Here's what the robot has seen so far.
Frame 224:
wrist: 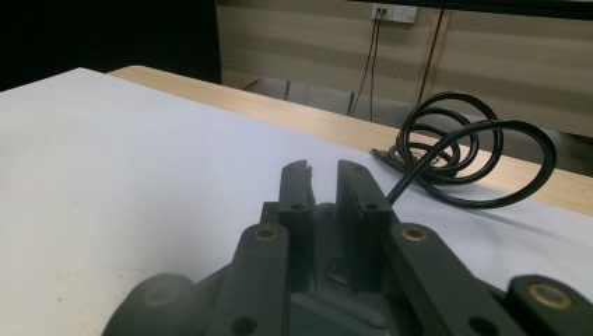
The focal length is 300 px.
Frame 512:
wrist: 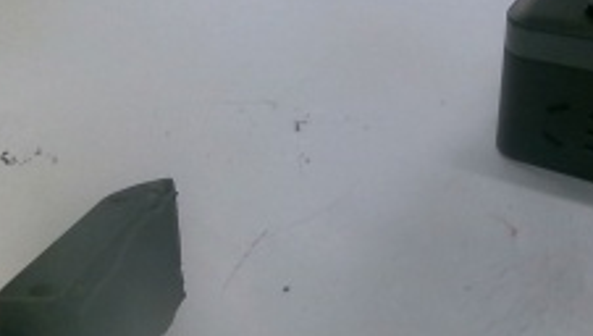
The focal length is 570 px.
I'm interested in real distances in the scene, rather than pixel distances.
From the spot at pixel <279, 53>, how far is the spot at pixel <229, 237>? approx. 129 mm
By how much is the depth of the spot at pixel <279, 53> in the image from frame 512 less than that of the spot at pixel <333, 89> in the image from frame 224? 1200 mm
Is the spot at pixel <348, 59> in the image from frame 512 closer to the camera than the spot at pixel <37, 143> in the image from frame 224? yes
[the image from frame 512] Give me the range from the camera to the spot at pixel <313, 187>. approx. 215 mm
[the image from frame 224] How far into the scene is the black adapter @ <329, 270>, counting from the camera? approx. 136 mm
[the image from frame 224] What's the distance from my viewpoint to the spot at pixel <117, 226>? approx. 238 mm
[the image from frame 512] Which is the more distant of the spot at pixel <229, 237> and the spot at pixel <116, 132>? the spot at pixel <116, 132>
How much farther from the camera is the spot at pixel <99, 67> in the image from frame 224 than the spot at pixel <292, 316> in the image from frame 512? 693 mm
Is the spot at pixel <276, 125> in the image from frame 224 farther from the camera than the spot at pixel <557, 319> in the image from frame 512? yes
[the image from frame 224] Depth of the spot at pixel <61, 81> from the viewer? approx. 477 mm
